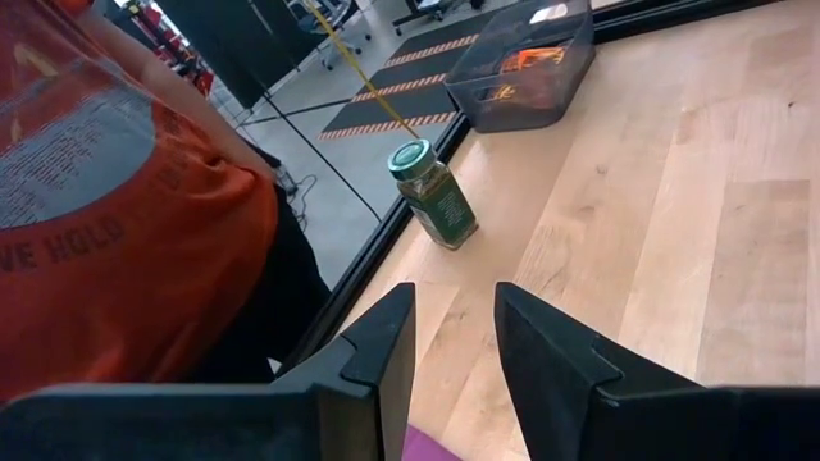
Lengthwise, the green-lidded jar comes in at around 113 millimetres.
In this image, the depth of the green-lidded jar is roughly 386 millimetres.
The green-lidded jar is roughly 47 millimetres across.
